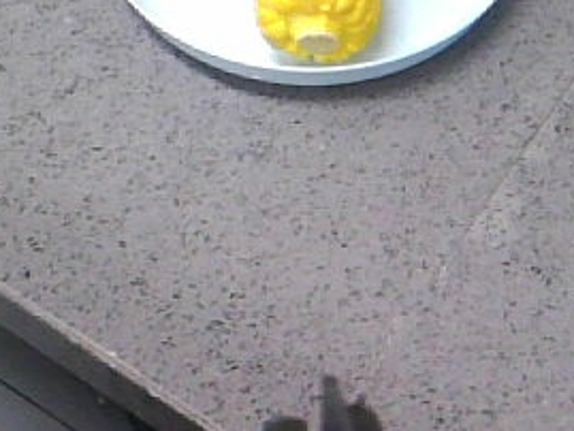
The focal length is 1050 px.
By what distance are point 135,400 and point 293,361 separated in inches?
2.26

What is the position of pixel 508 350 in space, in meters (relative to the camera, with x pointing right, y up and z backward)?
(0.076, -0.047, -0.361)

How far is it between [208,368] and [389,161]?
0.109 meters

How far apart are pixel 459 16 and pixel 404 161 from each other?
69mm

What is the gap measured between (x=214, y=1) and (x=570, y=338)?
0.668ft

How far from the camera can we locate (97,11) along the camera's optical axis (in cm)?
44.8

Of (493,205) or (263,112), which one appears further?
(263,112)

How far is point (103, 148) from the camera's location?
0.409m

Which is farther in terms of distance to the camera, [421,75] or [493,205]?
[421,75]

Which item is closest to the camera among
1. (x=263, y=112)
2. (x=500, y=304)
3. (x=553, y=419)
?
(x=553, y=419)

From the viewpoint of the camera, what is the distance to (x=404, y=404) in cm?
35.0

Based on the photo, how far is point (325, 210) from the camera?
15.46 inches

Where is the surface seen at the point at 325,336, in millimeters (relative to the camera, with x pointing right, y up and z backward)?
(13, -42, -364)

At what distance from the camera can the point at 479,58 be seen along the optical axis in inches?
17.05

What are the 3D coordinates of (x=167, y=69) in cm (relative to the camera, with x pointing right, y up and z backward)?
(-4.9, 6.0, -43.0)

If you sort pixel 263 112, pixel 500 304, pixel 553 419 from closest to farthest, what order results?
pixel 553 419, pixel 500 304, pixel 263 112

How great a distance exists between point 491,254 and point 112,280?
0.451ft

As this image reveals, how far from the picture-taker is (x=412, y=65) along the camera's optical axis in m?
0.431

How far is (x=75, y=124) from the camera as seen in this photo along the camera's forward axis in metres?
0.415

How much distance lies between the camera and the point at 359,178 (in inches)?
15.77

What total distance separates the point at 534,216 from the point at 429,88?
0.232 feet

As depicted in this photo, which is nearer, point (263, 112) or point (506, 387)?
point (506, 387)

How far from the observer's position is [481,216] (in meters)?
0.391
